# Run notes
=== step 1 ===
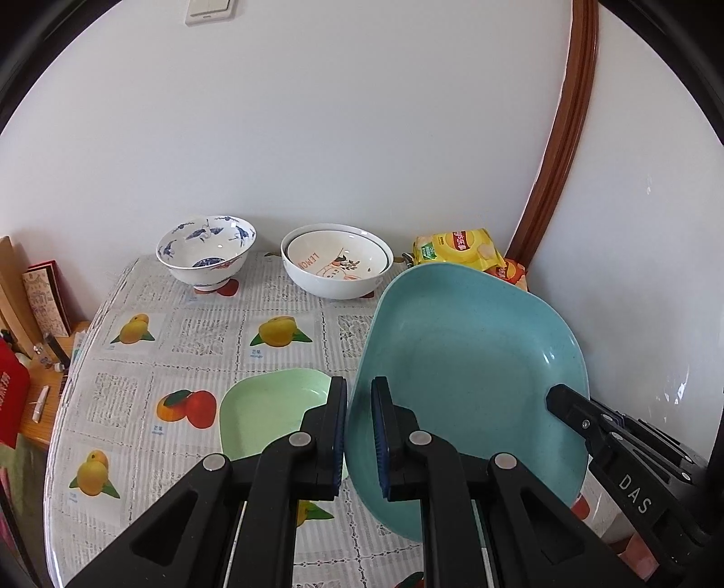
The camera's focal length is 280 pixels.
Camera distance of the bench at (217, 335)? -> I'd estimate 14.5 in.
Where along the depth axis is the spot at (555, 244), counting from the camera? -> That's 22.7 in.
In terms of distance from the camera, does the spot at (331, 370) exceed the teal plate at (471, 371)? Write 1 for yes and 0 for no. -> 1
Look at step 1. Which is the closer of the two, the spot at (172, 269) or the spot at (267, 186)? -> The spot at (172, 269) is in front.
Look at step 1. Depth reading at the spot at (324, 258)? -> 21.0 in or so.
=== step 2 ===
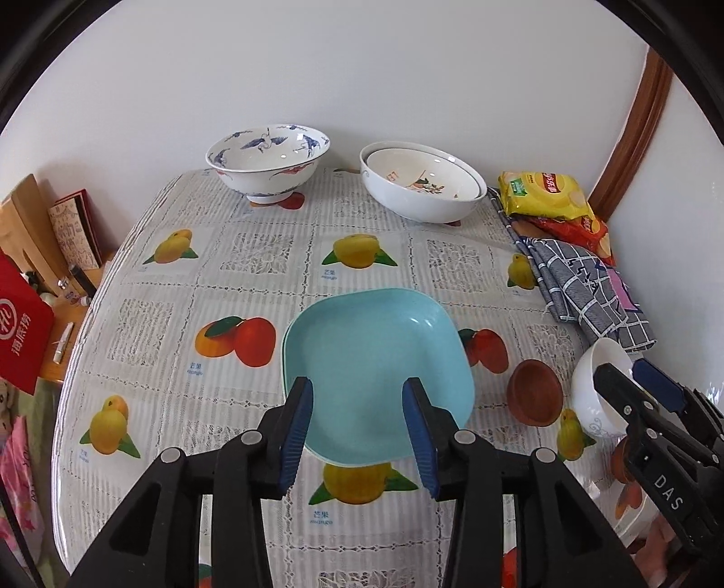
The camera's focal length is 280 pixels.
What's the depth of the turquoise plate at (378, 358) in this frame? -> Approximately 9.6 in.
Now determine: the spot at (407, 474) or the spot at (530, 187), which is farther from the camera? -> The spot at (530, 187) is further.
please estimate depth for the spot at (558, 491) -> About 2.0 in from the camera.
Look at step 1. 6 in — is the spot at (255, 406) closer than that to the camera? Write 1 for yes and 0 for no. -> 0
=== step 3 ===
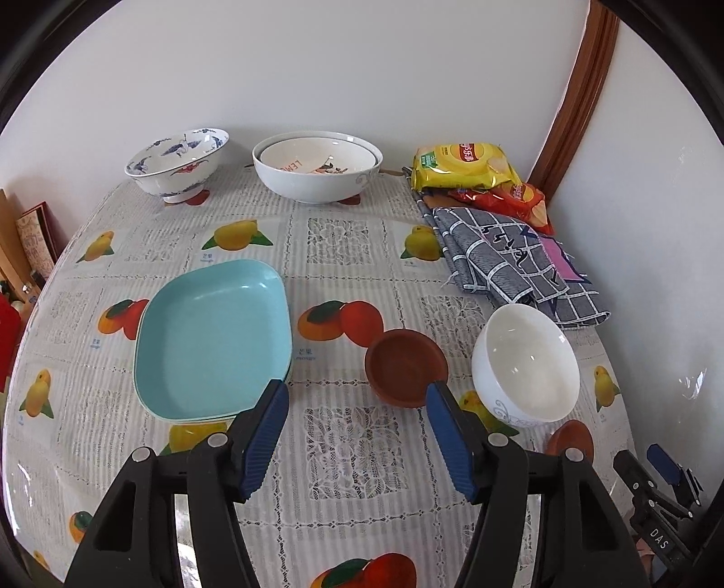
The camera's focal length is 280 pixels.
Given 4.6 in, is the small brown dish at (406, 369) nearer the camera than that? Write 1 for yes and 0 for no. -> 0
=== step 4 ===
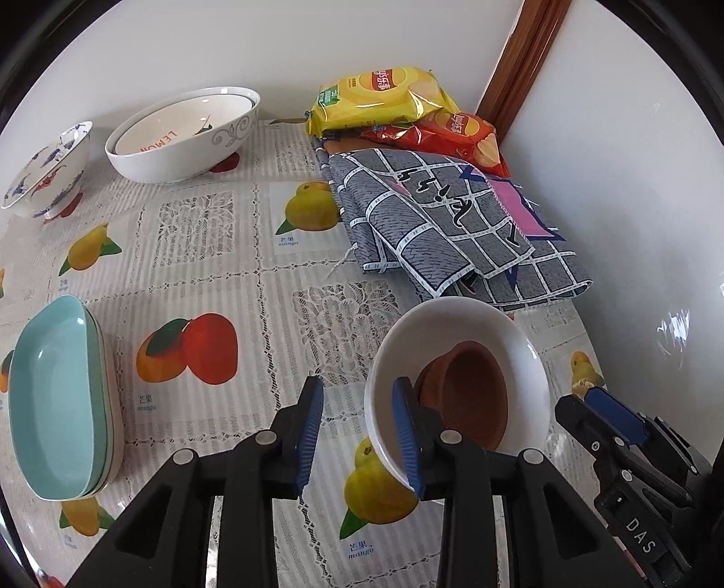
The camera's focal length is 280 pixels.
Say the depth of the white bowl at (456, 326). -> 6.6 in.
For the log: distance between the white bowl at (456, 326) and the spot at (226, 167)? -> About 11.6 in.
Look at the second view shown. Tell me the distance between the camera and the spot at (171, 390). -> I'd say 8.3 in.
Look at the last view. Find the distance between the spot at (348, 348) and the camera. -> Close to 7.7 in.
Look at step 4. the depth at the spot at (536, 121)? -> Roughly 13.3 in from the viewpoint.
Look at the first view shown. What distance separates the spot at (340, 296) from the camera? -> 17.5 in or so.
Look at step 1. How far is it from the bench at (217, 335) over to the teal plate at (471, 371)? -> About 13.6 in, straight-line.
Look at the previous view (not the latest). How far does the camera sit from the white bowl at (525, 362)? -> 10.1 in.
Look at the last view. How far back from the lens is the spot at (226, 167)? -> Somewhere near 10.4 in.
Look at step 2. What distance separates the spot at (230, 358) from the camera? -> Its depth is about 9.4 in.
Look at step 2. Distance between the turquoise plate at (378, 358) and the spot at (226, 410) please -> Estimated: 5.6 in.
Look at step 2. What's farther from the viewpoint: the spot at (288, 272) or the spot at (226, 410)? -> The spot at (288, 272) is the farther one.
